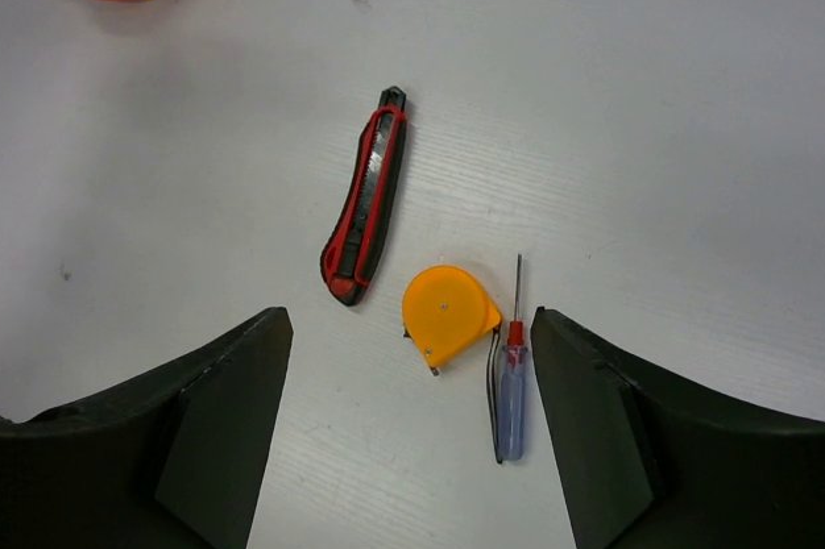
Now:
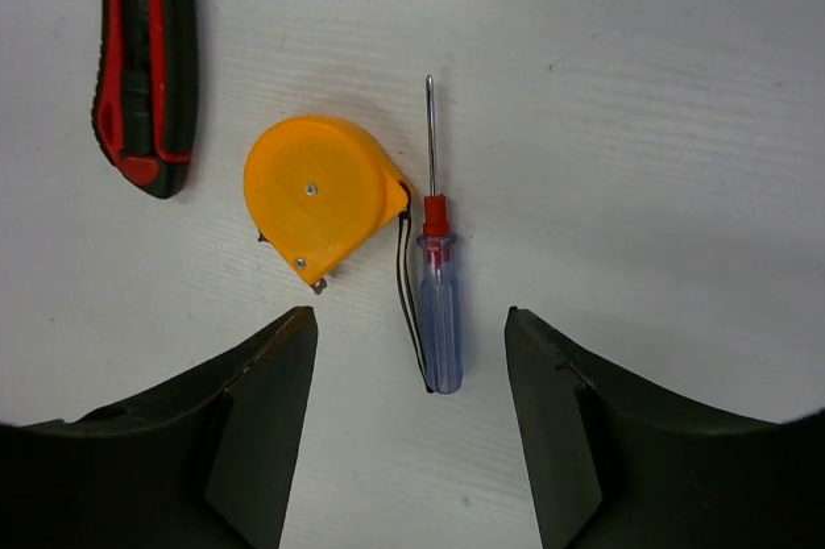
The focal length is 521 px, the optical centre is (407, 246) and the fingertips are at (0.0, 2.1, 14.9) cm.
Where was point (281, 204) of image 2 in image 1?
[423, 314]
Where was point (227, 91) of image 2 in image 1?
[400, 251]
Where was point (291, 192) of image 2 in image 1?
[431, 307]
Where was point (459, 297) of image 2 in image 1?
[525, 393]
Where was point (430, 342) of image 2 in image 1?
[503, 422]
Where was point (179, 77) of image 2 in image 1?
[378, 237]
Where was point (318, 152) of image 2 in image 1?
[451, 284]
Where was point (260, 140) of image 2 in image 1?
[418, 275]
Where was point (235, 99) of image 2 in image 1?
[404, 255]
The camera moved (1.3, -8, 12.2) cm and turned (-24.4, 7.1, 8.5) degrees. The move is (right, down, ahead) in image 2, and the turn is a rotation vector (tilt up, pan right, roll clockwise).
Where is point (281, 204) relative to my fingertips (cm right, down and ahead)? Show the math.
In image 1: (423, 314)
Lens distortion: small
With the camera's turn undone = (423, 314) rotated by (24.4, -7.1, -8.5) degrees = (350, 89)
Shift in y = 89 - 204 = -115 px
Pixels from centre = 89 - 246 = -157 px
Depth = (focal length × move down - pixels from centre × move ahead) / shift = (521 × (-8) - (-157) × 12.2) / (-115) = (-4168 - (-1915.4)) / (-115) = -2252.6 / (-115) = 19.6 cm
Right of the camera = (x - centre x) × depth / focal length = (281 - 407) × 19.6 / 521 = -4.7 cm
Down from the camera = (y - centre y) × depth / focal length = (204 - 246) × 19.6 / 521 = -1.6 cm
Offset = (right, down, depth) - fingertips = (-4.7, -1.6, 19.6) - (0.0, 2.1, 14.9) = (-4.7, -3.7, 4.7) cm
Would the fingertips close on that exact spot? no
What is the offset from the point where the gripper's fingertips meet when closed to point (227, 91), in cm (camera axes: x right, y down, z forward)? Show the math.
In image 1: (400, 251)
Lens distortion: small
With the camera's turn undone = (400, 251) rotated by (24.4, -7.1, -8.5) degrees = (314, 21)
Shift in x = 314 - 227 = 87 px
Pixels from centre = 314 - 407 = -93 px
Depth = (focal length × move right - pixels from centre × move ahead) / shift = (521 × 1.3 - (-93) × 12.2) / 87 = (677.3 - (-1134.6)) / 87 = 1811.9 / 87 = 20.8 cm
Right of the camera = (x - centre x) × depth / focal length = (227 - 407) × 20.8 / 521 = -7.2 cm
Down from the camera = (y - centre y) × depth / focal length = (91 - 246) × 20.8 / 521 = -6.2 cm
Offset = (right, down, depth) - fingertips = (-7.2, -6.2, 20.8) - (0.0, 2.1, 14.9) = (-7.2, -8.3, 5.9) cm
Would the fingertips close on that exact spot? no
